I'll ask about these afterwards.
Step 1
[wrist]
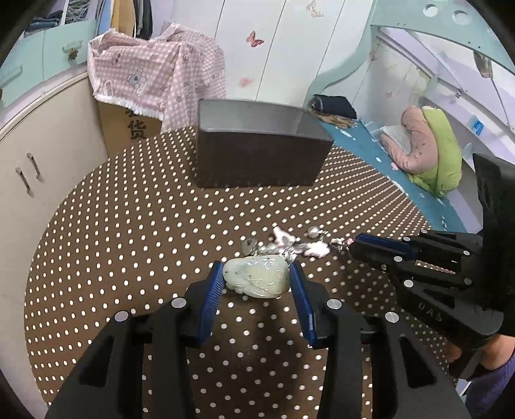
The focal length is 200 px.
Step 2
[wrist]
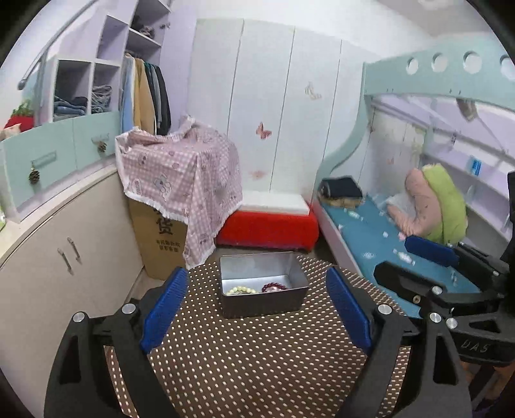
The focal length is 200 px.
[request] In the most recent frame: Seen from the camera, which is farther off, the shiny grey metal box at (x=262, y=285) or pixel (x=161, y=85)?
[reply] pixel (x=161, y=85)
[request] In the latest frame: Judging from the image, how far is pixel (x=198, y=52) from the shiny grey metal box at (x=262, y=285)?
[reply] 167.7 centimeters
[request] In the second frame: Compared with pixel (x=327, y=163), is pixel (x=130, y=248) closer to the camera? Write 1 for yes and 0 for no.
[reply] 1
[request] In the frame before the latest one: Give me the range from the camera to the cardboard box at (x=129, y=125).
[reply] 72.3 centimeters
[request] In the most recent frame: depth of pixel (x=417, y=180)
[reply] 115.7 centimeters
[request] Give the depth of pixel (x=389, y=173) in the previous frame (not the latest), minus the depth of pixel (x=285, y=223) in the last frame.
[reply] -44.2 centimeters
